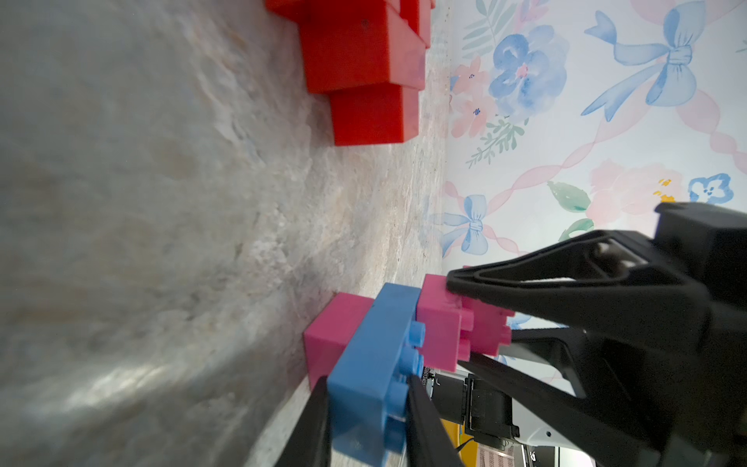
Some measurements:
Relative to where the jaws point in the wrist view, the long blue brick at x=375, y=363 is 15 mm up.
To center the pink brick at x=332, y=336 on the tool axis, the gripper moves 14 mm left and 12 mm up.
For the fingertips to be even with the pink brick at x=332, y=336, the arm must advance 11 mm.
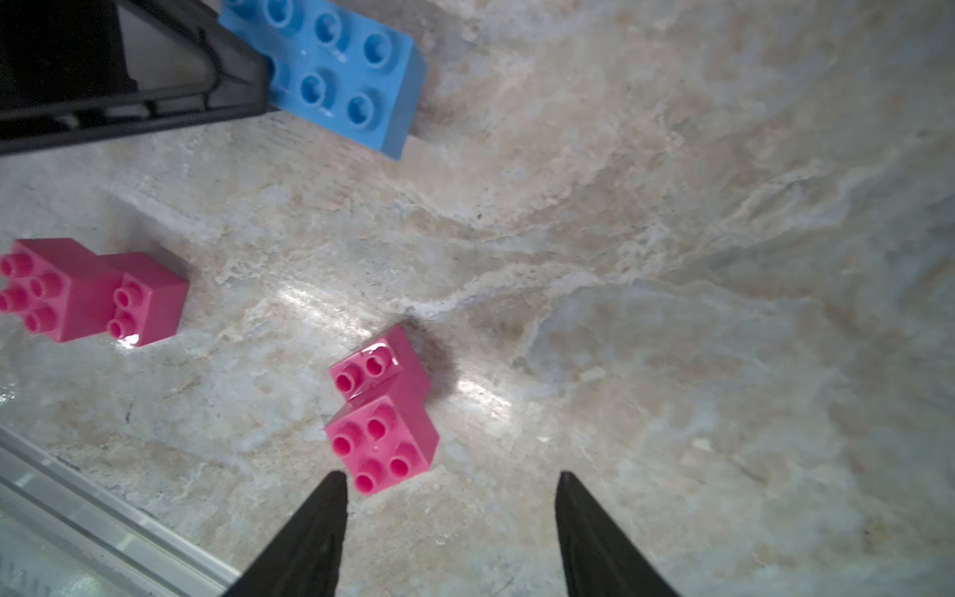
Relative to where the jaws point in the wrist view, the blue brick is 101 mm up.
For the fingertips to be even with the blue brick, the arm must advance 58 mm.
